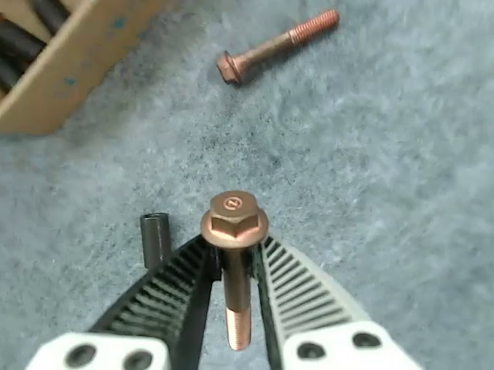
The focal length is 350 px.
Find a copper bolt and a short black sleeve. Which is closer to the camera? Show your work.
Copper bolt: pixel (235, 232), depth: about 11.2 cm
Short black sleeve: pixel (156, 240), depth: about 22.1 cm
Compare the depths: 11.2 < 22.1
Closer: copper bolt
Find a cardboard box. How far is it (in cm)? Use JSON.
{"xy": [73, 73], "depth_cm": 20.4}
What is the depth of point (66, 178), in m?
0.24
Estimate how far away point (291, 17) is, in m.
0.21
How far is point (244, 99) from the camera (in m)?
0.22
